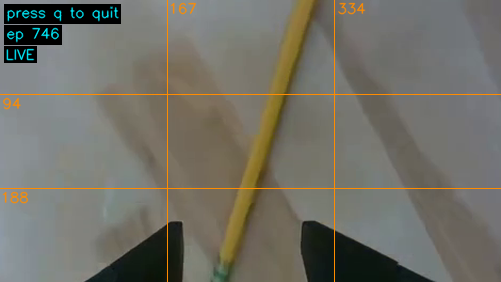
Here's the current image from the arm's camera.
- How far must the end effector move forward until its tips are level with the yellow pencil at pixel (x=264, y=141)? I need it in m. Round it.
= 0.04
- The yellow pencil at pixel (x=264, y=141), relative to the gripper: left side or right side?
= right
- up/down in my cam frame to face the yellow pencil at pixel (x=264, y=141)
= up
